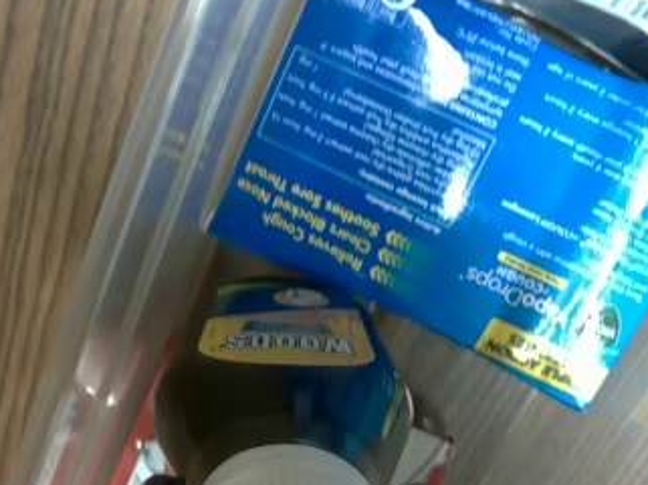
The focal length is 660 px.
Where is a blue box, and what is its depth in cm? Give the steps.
Pixel: (477, 178)
Edge pixels: (412, 316), (543, 41)
Size in the image = √((543 - 412)² + (316 - 41)²) = 305 px
Physical size ≈ 7.0 cm
Depth = focal length × physical size / size in the image = 660 × 7.0 / 305 = 15.1 cm
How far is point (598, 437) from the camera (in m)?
0.213
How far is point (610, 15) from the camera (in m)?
0.135
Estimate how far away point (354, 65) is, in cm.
15.1
